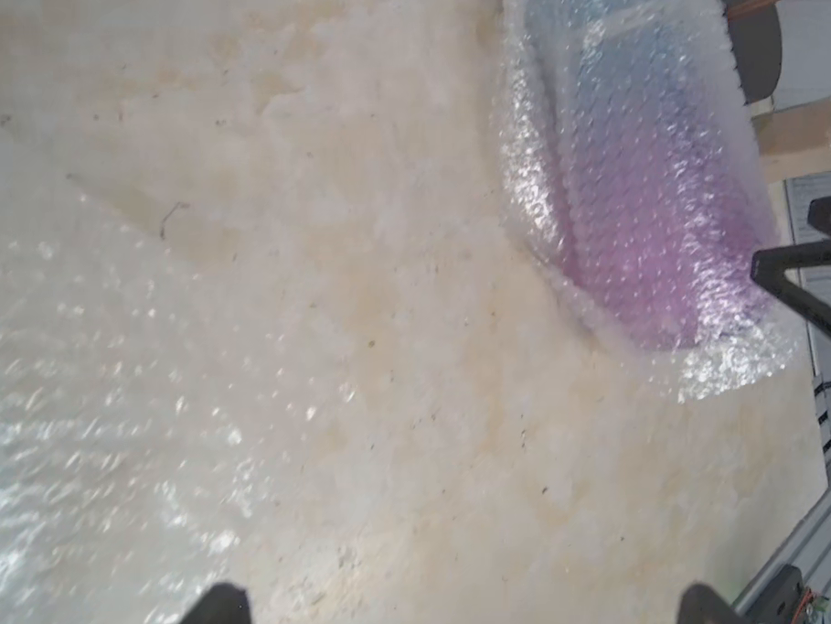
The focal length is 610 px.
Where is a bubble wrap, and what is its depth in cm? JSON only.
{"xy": [633, 179], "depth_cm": 31.2}
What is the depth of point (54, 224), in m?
0.217
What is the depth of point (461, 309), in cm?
33.5
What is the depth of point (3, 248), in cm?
20.7
